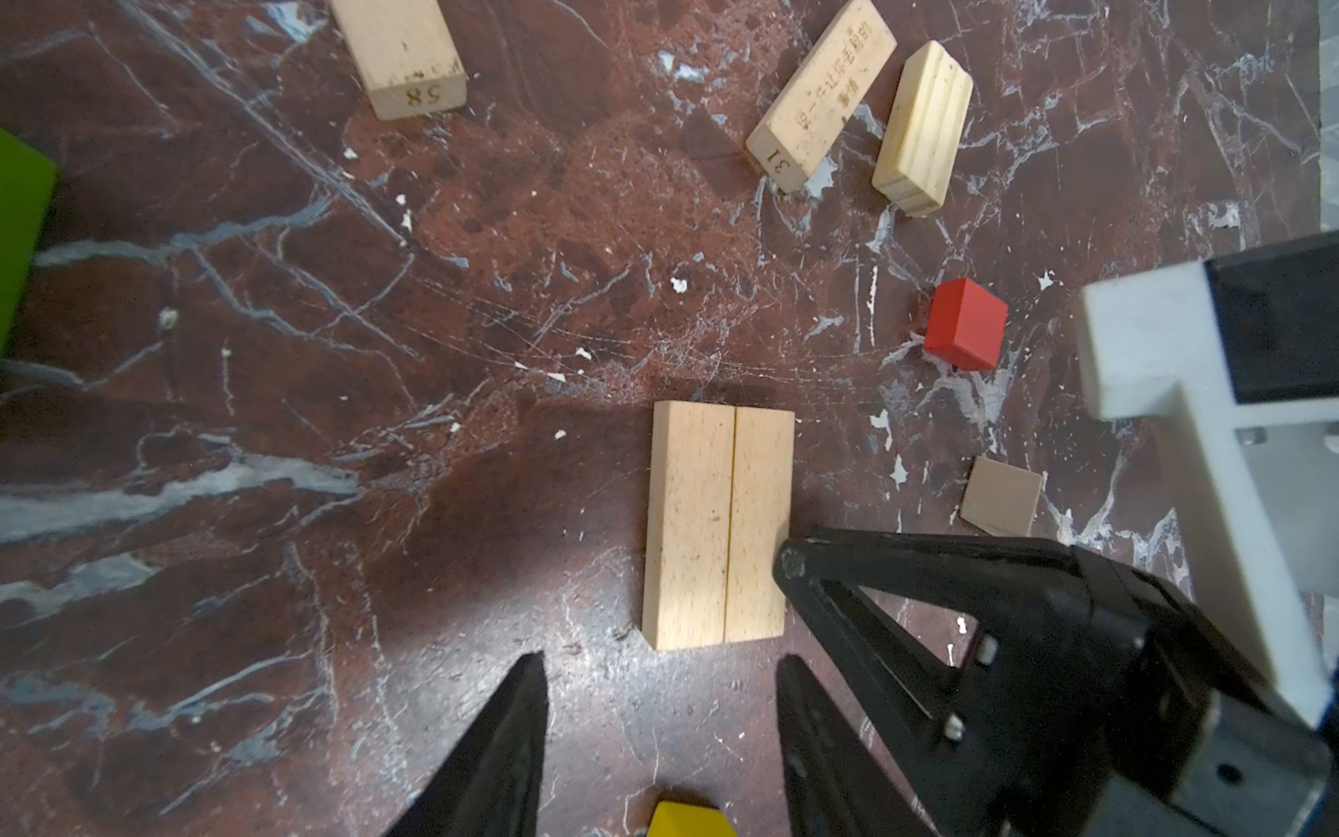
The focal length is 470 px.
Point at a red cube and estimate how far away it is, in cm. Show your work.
Location: (964, 335)
Edge pixels: (930, 317), (1003, 331)
Size in pixels = sqrt((1003 - 930)**2 + (331 - 317)**2) = 74 px
True size ~ 3.4 cm
Distance = focal length * true size / size in pixels = 470 * 3.4 / 74 = 21.6 cm
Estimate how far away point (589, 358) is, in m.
0.155
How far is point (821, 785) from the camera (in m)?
0.067
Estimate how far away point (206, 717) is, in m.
0.117
